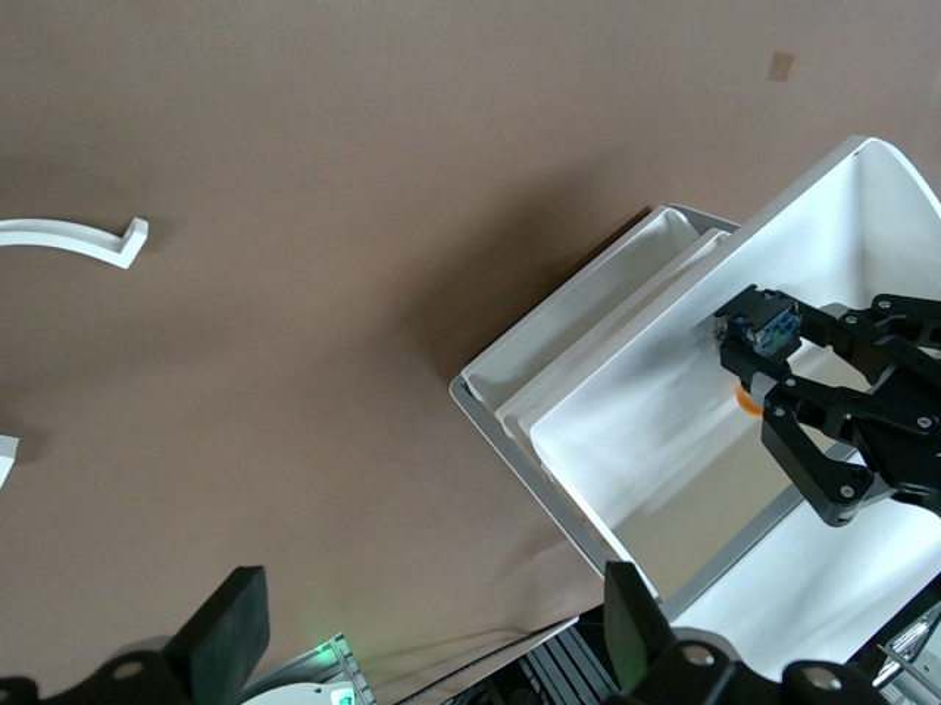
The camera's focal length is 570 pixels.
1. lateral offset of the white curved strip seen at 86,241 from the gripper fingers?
21.5 cm to the left
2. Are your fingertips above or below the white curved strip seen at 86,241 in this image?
below
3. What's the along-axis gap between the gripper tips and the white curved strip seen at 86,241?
17.3 cm
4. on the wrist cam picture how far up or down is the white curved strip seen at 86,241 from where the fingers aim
11.6 cm up
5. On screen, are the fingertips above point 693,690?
yes
